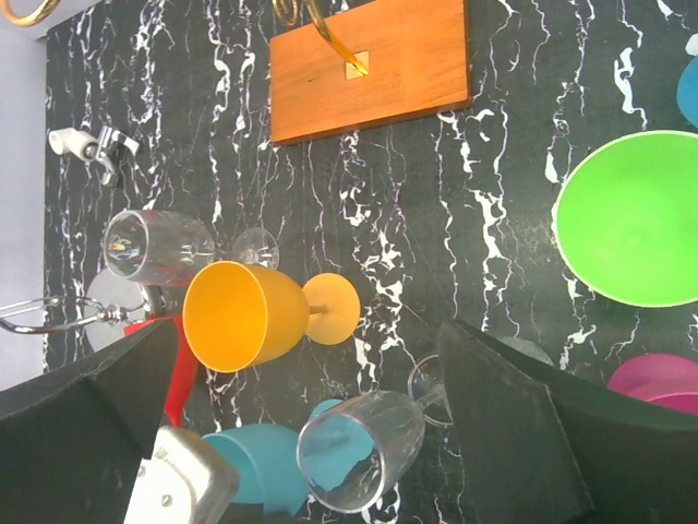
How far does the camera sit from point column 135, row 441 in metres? The distance between the lens and point column 135, row 441 is 0.110 m.
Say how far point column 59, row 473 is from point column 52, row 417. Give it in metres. The real-world distance between point column 59, row 473 and point column 52, row 417 is approximately 0.010 m.
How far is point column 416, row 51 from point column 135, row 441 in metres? In the real scene, point column 416, row 51 and point column 135, row 441 are separated by 0.428 m, point to point.
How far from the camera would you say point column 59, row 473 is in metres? Point column 59, row 473 is at a depth of 0.076 m.
